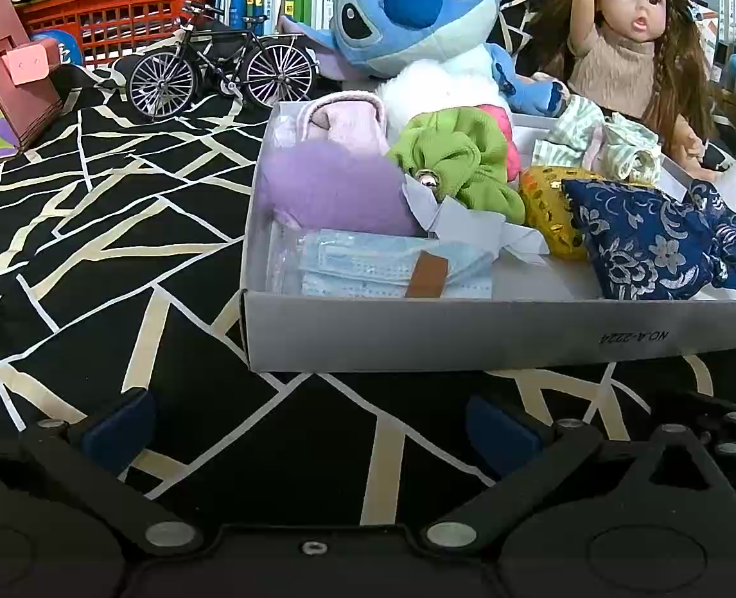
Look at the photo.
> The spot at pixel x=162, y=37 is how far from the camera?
Around 38.8 cm
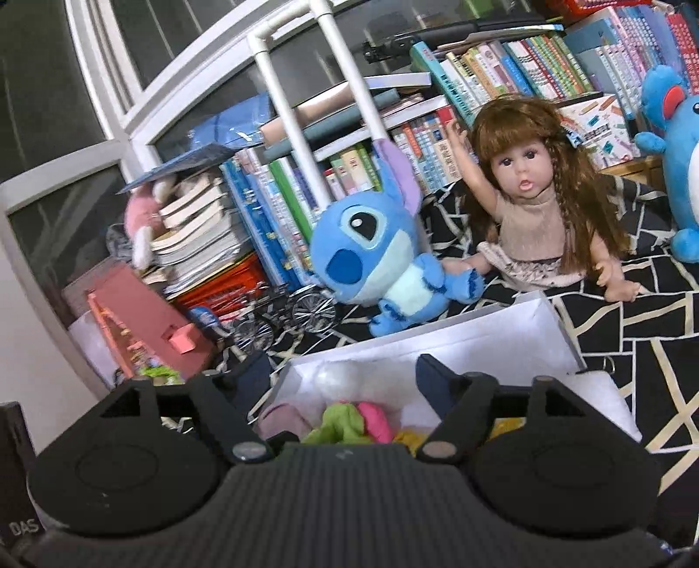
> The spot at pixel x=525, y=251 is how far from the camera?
Around 33.2 cm
